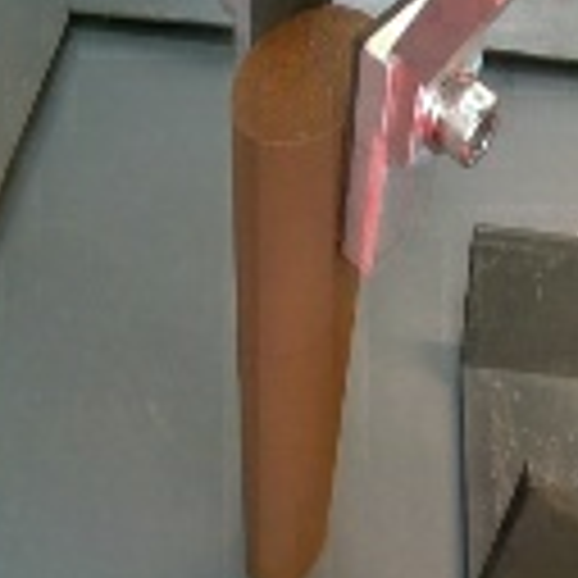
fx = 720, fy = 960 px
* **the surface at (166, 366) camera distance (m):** 0.28
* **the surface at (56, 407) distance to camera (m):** 0.27
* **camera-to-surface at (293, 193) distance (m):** 0.13
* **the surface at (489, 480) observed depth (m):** 0.25
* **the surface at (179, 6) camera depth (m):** 0.38
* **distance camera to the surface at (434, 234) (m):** 0.31
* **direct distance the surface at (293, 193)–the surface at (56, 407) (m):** 0.17
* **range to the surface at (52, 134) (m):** 0.35
